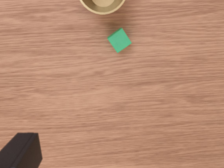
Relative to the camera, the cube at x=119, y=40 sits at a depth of 15 in.
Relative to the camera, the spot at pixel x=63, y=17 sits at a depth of 15 in.
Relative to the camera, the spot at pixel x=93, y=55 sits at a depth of 16 in.
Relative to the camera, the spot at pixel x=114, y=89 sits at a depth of 17 in.
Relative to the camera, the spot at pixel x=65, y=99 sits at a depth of 18 in.
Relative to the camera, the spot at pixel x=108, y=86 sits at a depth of 17 in.
